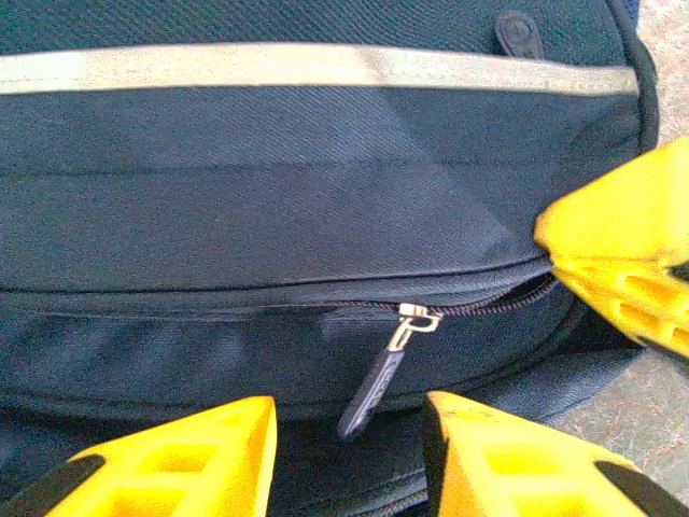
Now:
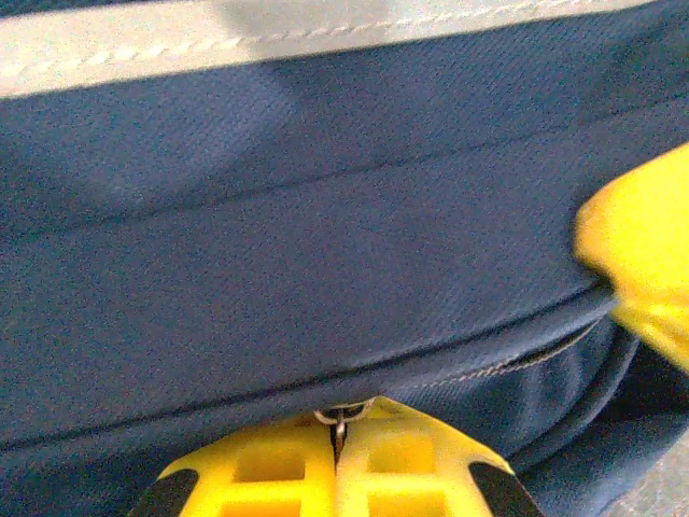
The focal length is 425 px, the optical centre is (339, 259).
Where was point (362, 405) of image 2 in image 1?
on the gripper
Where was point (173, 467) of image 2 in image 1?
on the gripper
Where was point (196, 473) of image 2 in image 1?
on the gripper
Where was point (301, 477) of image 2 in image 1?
on the gripper
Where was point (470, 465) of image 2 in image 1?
on the gripper
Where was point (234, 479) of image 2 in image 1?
on the gripper
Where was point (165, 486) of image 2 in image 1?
on the gripper
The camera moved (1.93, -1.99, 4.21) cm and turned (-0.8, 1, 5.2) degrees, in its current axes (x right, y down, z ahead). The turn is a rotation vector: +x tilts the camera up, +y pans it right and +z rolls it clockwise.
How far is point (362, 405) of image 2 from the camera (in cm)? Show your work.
Same point in image 1: it moves with the camera, so can't triangulate
Estimated depth ≈ 7.5 cm
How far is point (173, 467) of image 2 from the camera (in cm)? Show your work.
Same point in image 1: it moves with the camera, so can't triangulate
Estimated depth ≈ 6.3 cm
